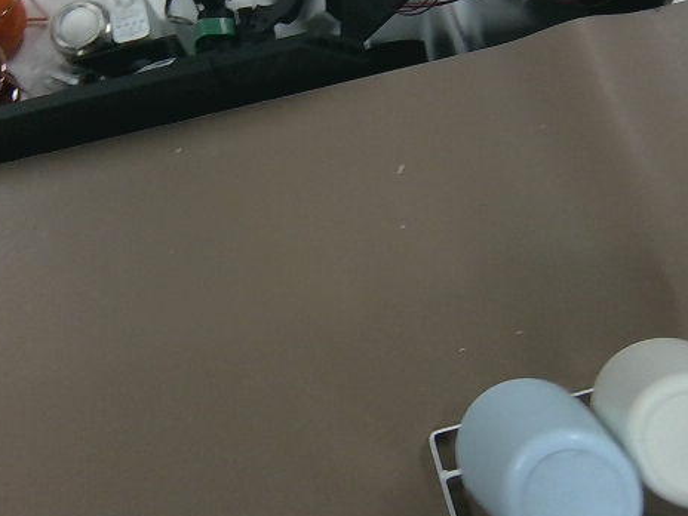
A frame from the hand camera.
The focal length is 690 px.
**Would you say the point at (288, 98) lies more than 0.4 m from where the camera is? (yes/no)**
Yes

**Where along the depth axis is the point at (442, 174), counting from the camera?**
0.52 m

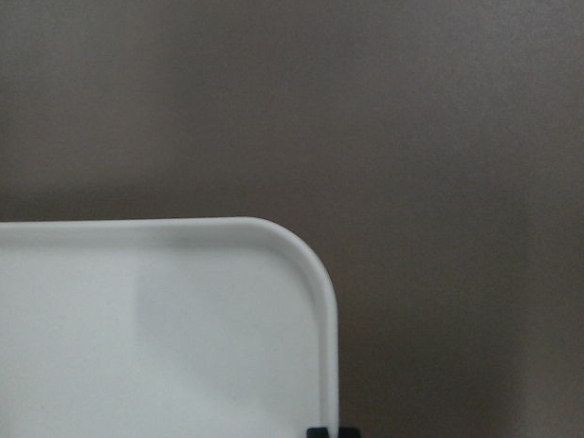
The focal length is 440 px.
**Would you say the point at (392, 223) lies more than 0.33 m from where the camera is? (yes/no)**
No

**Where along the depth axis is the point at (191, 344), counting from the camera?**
0.19 m

